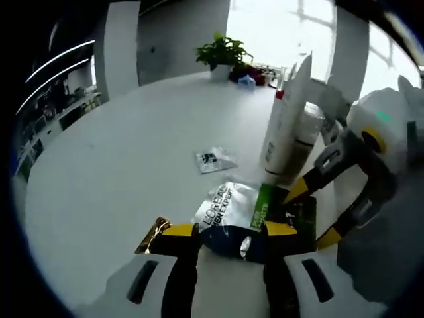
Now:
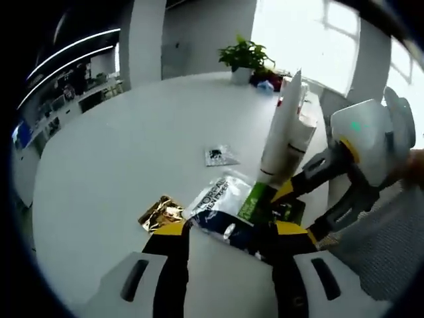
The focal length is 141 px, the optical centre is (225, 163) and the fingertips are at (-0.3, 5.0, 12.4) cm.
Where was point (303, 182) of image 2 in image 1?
[316, 179]
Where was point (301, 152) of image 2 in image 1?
[309, 146]
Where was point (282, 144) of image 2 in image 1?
[289, 139]
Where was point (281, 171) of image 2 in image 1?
[288, 169]
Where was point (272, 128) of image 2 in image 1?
[274, 122]
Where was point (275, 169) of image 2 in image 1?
[281, 168]
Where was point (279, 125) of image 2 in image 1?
[285, 117]
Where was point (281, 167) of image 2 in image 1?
[288, 164]
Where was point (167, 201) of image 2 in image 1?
[165, 224]
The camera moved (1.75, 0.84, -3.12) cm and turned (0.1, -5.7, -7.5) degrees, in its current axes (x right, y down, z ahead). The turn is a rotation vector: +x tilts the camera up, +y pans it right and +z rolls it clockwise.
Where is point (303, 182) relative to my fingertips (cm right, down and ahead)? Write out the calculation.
Same point in image 1: (316, 179)
Lens distortion: too large to triangulate
Estimated depth ≈ 16.0 cm
Right of the camera ≈ 9.9 cm
Down from the camera ≈ 2.5 cm
Offset = (right, down, depth) - fingertips = (9.9, 2.5, 16.0) - (-0.3, 5.0, 12.4) = (10.2, -2.5, 3.6) cm
Would the fingertips close on that exact spot? no
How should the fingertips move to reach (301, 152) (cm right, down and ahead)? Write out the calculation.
Same point in image 1: (309, 146)
Lens distortion: too large to triangulate
Estimated depth ≈ 17.6 cm
Right of the camera ≈ 10.5 cm
Down from the camera ≈ -1.4 cm
Offset = (right, down, depth) - fingertips = (10.5, -1.4, 17.6) - (-0.3, 5.0, 12.4) = (10.8, -6.4, 5.2) cm
Would the fingertips close on that exact spot? no
